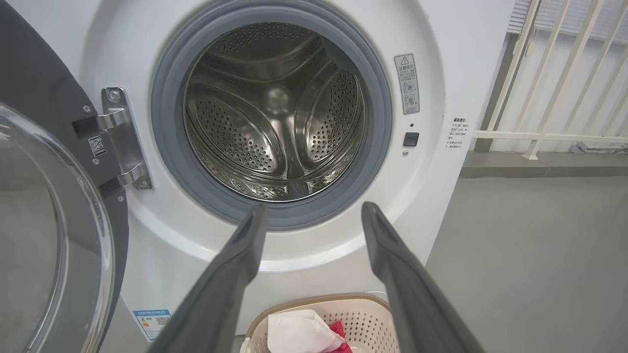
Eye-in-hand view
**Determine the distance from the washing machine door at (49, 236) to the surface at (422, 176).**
Roughly 0.486 meters

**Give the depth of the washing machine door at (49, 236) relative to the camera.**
Roughly 0.215 meters

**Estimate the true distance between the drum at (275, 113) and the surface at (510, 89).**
Roughly 1.638 meters

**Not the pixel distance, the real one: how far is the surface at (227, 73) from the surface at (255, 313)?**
Roughly 0.596 meters

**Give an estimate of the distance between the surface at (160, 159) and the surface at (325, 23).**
Roughly 0.297 meters

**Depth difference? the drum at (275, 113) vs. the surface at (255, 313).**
Roughly 0.188 meters

